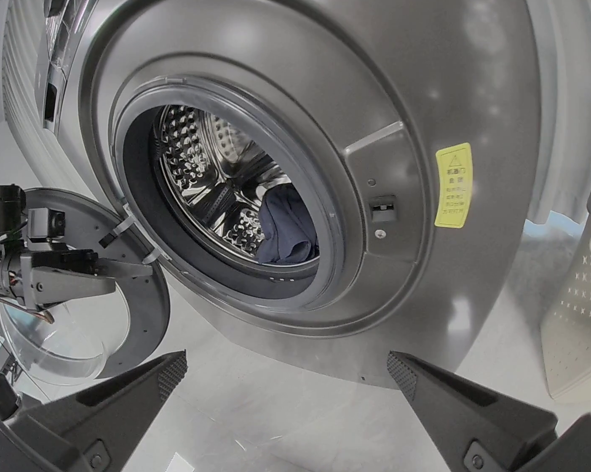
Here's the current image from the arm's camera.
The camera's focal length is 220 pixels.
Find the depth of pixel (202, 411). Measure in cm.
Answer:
About 47.9 cm.
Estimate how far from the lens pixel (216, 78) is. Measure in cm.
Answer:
About 12.4 cm.
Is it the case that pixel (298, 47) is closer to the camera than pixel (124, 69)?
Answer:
Yes.
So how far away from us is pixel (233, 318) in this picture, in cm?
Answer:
About 42.8 cm.
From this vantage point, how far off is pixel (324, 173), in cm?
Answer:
About 14.6 cm.
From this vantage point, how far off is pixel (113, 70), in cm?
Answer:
About 13.6 cm.
